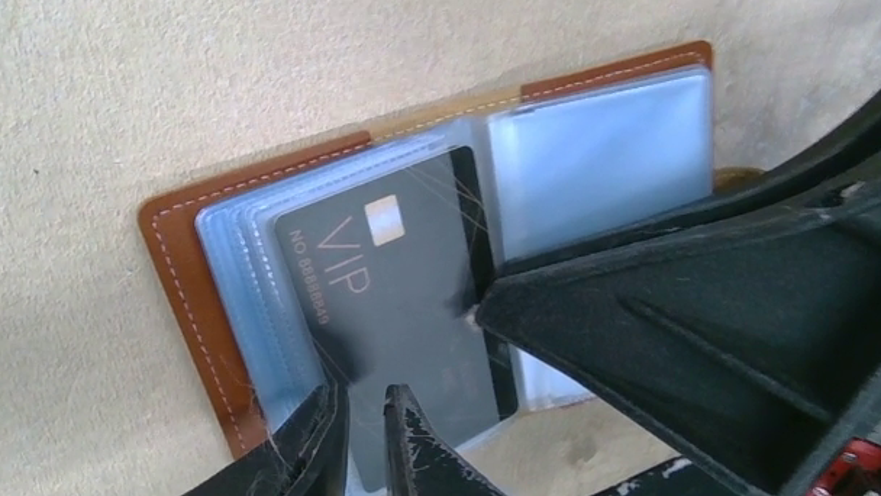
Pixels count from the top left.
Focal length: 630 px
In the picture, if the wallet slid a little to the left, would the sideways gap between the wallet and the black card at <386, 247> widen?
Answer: no
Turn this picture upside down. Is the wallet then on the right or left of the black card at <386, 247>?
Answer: left
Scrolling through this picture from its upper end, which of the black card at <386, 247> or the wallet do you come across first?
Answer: the wallet
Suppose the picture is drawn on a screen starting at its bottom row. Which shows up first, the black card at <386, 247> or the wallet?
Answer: the black card
